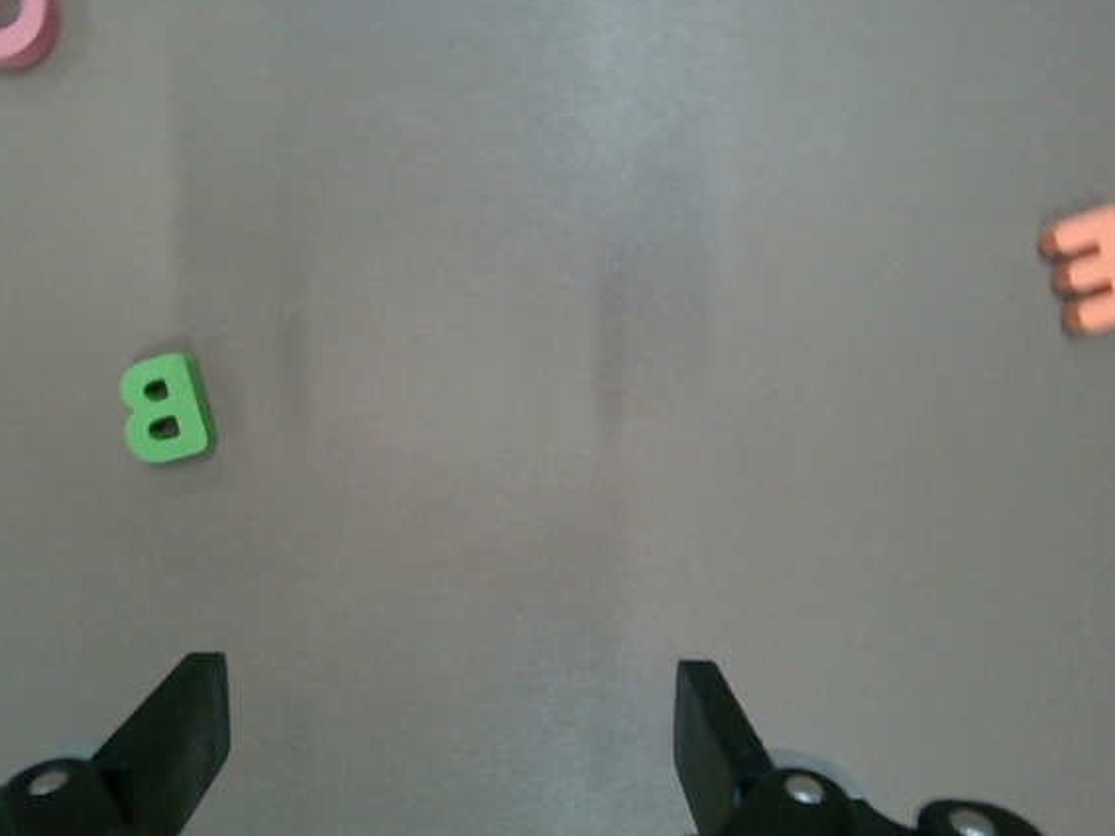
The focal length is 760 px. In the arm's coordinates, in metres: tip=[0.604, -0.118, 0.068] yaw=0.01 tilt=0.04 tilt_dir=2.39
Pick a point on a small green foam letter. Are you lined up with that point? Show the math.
Small green foam letter: pixel (170, 427)
Going straight down, the gripper lands at: (476, 593)
Gap right in the image ≈ -0.094 m
Gap up in the image ≈ 0.053 m
Image right, in the arm's axes = (cos(yaw), sin(yaw)) = (cos(0.01), sin(0.01)) = (1.000, 0.010)
Image up, in the arm's axes = (-sin(yaw), cos(yaw)) = (-0.010, 1.000)
Move = gap right * image right + gap up * image up = -0.094 * (1.000, 0.010) + 0.053 * (-0.010, 1.000) = (-0.095, 0.052) m
Goal = tip + move = (0.604, -0.118) + (-0.095, 0.052) = (0.509, -0.066) m
Length of the move = sqrt((-0.095)^2 + 0.052^2) = 0.108 m
Lined up (within 0.02 m)? 0.108 >= 0.02, so no
